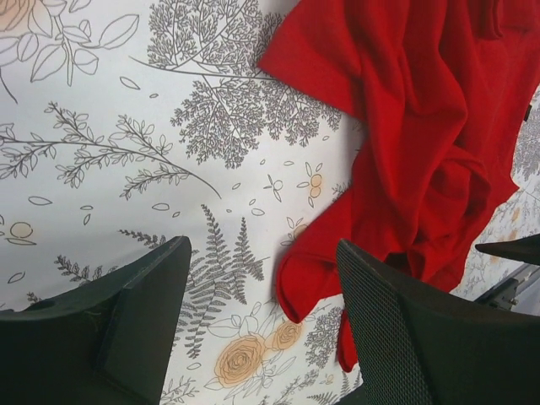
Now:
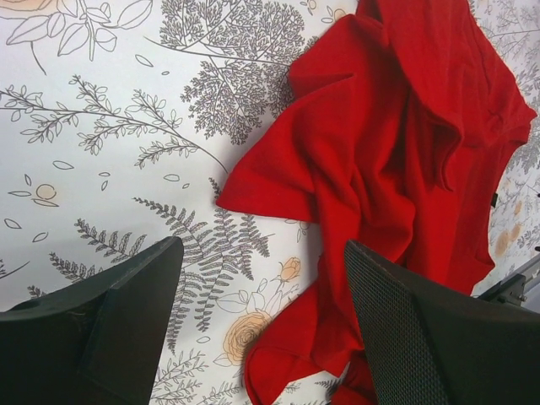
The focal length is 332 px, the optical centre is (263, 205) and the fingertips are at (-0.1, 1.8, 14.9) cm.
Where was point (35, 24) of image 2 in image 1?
[2, 47]
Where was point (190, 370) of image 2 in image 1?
[180, 397]
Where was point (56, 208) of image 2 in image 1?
[33, 247]
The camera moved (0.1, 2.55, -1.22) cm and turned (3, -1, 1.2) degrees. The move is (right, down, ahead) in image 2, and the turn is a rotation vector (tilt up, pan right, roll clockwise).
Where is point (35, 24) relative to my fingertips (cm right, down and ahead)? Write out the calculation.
Match in image 1: (2, 47)
Lens distortion: small
Corrected for the turn = (2, 47) rotated by (-3, 1, -1.2) degrees = (14, 75)
Parallax in y = 75 − 24 = 51 px
Pixels from centre = 75 − 205 = -130 px
Depth = (focal length × move down − pixels from centre × move ahead) / parallax = (332 × 2.55 − (-130) × (-1.22)) / 51 = (846.6 − 158.6) / 51 = 688 / 51 = 13.5 cm
Right of the camera ≈ -9.4 cm
Down from the camera ≈ -7.5 cm
From the fingertips = (right, down, depth) − fingertips = (-9.4, -7.5, 13.5) − (-0.1, 1.8, 14.9) = (-9.3, -9.3, -1.4) cm
Between the fingers? no
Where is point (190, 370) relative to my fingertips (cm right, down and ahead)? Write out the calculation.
Match in image 1: (180, 397)
Lens distortion: small
Corrected for the turn = (180, 397) rotated by (-3, 1, -1.2) degrees = (188, 422)
Parallax in y = 422 − 370 = 52 px
Pixels from centre = 422 − 205 = 217 px
Depth = (focal length × move down − pixels from centre × move ahead) / parallax = (332 × 2.55 − 217 × (-1.22)) / 52 = (846.6 − (-264.74)) / 52 = 1111.34 / 52 = 21.4 cm
Right of the camera = (x − centre x) × depth / focal length = (190 − 263) × 21.4 / 332 = -4.7 cm
Down from the camera = (y − centre y) × depth / focal length = (370 − 205) × 21.4 / 332 = 10.6 cm
From the fingertips = (right, down, depth) − fingertips = (-4.7, 10.6, 21.4) − (-0.1, 1.8, 14.9) = (-4.6, 8.8, 6.5) cm
Between the fingers? no
